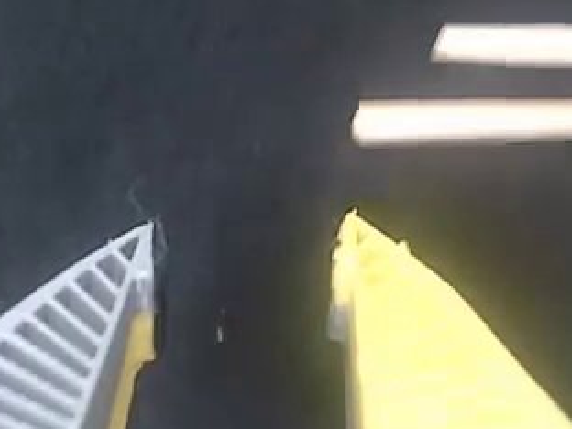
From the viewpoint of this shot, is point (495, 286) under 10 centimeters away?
no
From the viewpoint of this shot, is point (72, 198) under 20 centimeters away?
yes
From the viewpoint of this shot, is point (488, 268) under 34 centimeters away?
yes
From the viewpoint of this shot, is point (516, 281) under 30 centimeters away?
yes
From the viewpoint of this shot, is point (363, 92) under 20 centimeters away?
yes
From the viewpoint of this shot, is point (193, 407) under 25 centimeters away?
yes
